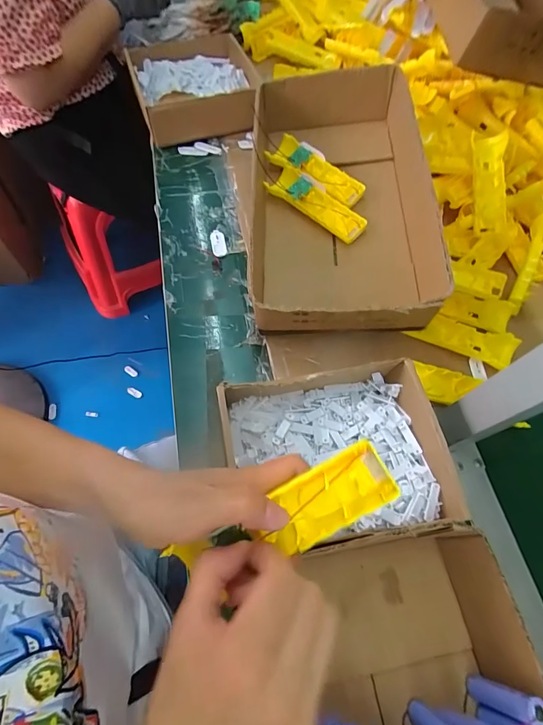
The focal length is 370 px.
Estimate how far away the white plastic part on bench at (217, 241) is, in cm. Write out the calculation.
Opposite edges: (215, 229), (221, 258)
Real size ~ 4.4 cm
Apparent size = sqrt((221 - 215)**2 + (258 - 229)**2) = 30 px
Depth = focal length * real size / apparent size = 370 * 4.4 / 30 = 54.3 cm
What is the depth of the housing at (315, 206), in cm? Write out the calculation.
Opposite edges: (278, 178), (362, 234)
Real size ~ 14.9 cm
Apparent size = sqrt((362 - 278)**2 + (234 - 178)**2) = 101 px
Depth = focal length * real size / apparent size = 370 * 14.9 / 101 = 54.6 cm
